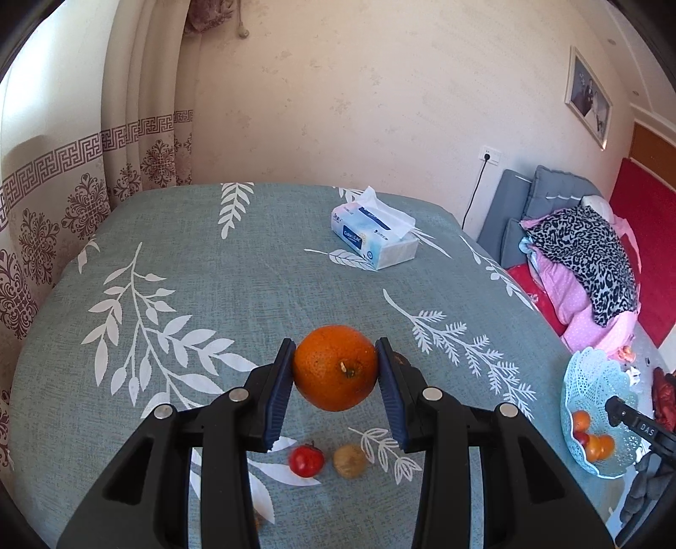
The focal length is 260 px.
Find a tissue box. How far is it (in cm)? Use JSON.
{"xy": [373, 238], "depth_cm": 37.1}
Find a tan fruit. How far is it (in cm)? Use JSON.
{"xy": [349, 460], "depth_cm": 16.2}
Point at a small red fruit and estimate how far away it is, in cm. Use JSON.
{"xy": [306, 460], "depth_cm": 15.9}
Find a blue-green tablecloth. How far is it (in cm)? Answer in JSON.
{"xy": [211, 270], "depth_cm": 31.8}
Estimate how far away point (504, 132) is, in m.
1.123
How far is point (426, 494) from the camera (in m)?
0.042
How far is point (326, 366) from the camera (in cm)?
10.0
